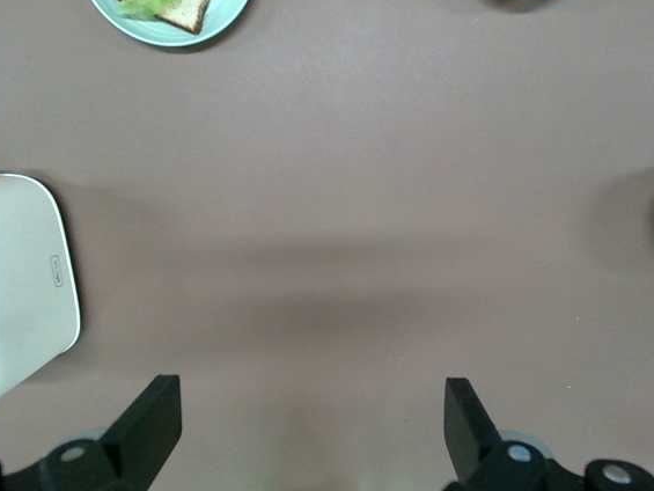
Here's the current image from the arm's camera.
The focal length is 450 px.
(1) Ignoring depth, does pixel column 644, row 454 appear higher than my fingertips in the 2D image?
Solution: No.
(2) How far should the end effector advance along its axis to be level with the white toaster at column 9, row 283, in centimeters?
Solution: Approx. 28.3 centimeters.
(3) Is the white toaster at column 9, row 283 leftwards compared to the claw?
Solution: Yes.
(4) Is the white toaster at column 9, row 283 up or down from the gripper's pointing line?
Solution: Down.
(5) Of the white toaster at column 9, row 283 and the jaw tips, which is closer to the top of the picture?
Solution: The white toaster at column 9, row 283.
